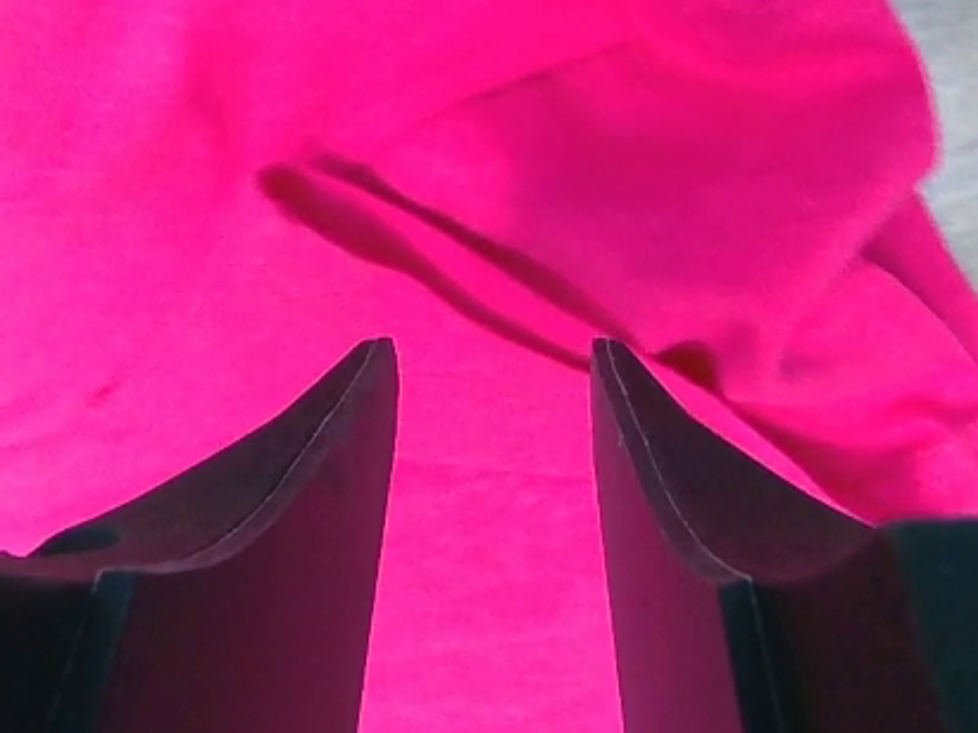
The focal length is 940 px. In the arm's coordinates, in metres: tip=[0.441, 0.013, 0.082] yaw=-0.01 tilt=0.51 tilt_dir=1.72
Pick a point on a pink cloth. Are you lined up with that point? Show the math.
Pink cloth: at (469, 67)
Going straight down, the gripper lands at: (522, 230)
Gap right in the picture ≈ -0.011 m
Gap up in the picture ≈ 0.035 m
Picture right, in the arm's axes = (cos(yaw), sin(yaw)) = (cos(-0.01), sin(-0.01)) = (1.000, -0.010)
Picture up, in the arm's axes = (-sin(yaw), cos(yaw)) = (0.010, 1.000)
Move = gap right × picture right + gap up × picture up = -0.011 × (1.000, -0.010) + 0.035 × (0.010, 1.000) = (-0.011, 0.035) m
Goal = tip + move = (0.441, 0.013) + (-0.011, 0.035) = (0.430, 0.048) m
Distance to move = √((-0.011)² + 0.035²) = 0.037 m
Lined up (within 0.02 m)? 0.037 ≥ 0.02, so no
